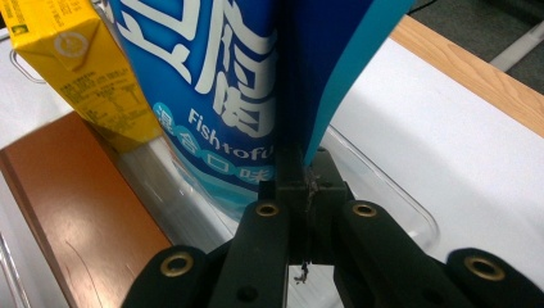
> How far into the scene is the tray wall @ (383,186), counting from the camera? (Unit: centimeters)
21.9 centimeters
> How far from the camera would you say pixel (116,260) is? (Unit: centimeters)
13.2 centimeters
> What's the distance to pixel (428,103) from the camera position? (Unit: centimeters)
25.9 centimeters
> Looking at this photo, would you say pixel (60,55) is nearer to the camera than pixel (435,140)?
yes
